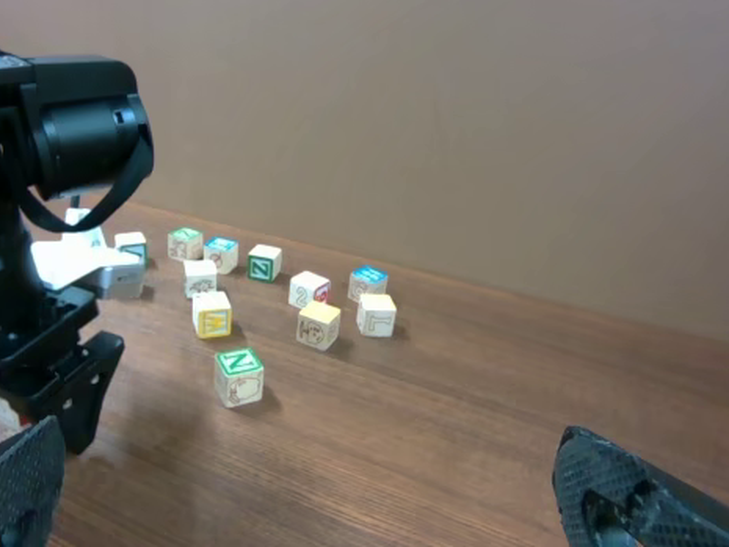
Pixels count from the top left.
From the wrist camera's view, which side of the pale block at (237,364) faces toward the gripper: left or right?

Right.

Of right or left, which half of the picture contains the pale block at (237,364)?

Left.

